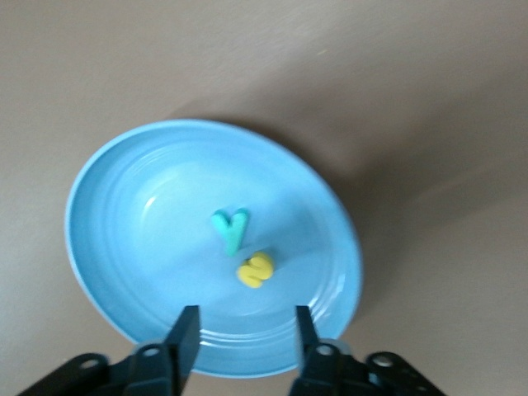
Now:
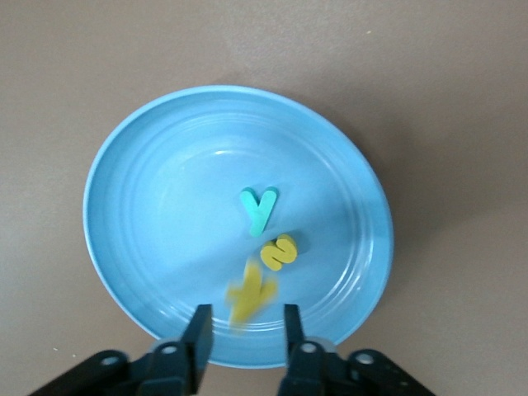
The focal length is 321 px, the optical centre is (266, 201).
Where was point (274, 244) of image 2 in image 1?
[248, 263]
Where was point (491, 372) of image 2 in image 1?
[477, 372]
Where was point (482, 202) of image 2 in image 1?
[453, 211]
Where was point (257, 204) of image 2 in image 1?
[229, 226]
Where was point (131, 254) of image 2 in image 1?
[119, 276]
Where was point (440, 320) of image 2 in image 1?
[422, 325]
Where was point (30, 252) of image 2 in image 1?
[30, 275]
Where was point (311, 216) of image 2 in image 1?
[283, 234]
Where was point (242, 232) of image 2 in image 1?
[219, 251]
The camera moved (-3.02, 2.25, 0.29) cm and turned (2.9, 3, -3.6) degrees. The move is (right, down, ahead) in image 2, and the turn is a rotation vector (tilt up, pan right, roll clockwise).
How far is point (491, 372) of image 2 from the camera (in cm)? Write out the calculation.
In image 1: (477, 372)
Lens distortion: small
With the camera's turn undone = (477, 372) rotated by (-2.9, -3, 3.6) degrees = (448, 400)
Parallax in x = 448 - 491 = -43 px
Pixels from centre = 448 - 266 = 182 px
Depth = (focal length × move right - pixels from centre × move ahead) / parallax = (321 × (-3.02) - 182 × 0.29) / (-43) = (-969.42 - 52.78) / (-43) = -1022.2 / (-43) = 23.8 cm
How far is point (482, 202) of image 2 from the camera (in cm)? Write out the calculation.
In image 1: (453, 211)
Lens distortion: small
With the camera's turn undone = (453, 211) rotated by (-2.9, -3, 3.6) degrees = (430, 238)
Parallax in x = 430 - 482 = -52 px
Pixels from centre = 430 - 266 = 164 px
Depth = (focal length × move right - pixels from centre × move ahead) / parallax = (321 × (-3.02) - 164 × 0.29) / (-52) = (-969.42 - 47.56) / (-52) = -1016.98 / (-52) = 19.6 cm
